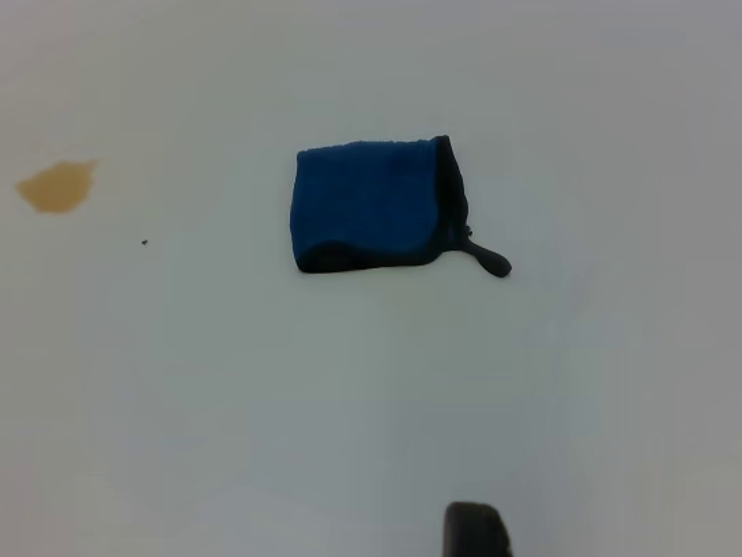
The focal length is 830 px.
**Looking at this photo's reflection in a mirror, which side of the picture is the stain on, left or right?**
right

**Which side of the stain needs a block so the rag can't slide sideways into it, left or right, from the camera's view?**
right

